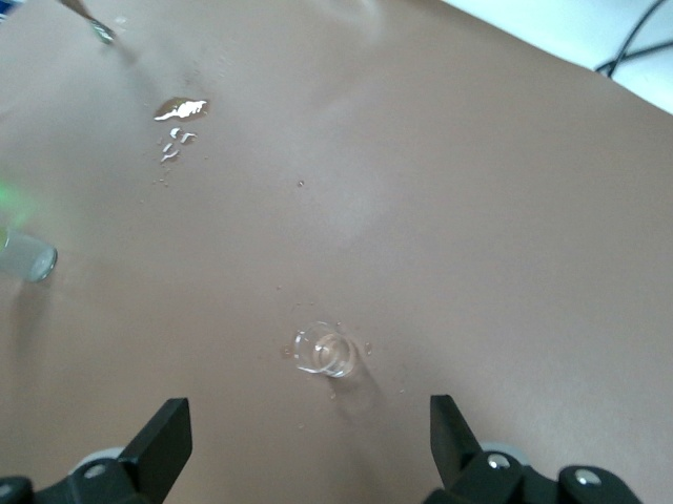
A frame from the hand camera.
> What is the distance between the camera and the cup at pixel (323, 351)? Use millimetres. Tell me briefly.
About 462 mm.
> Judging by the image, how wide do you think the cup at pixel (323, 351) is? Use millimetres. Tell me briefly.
Probably around 54 mm.
